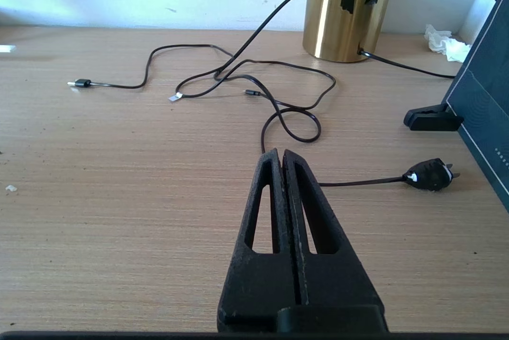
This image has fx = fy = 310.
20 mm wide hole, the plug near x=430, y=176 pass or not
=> no
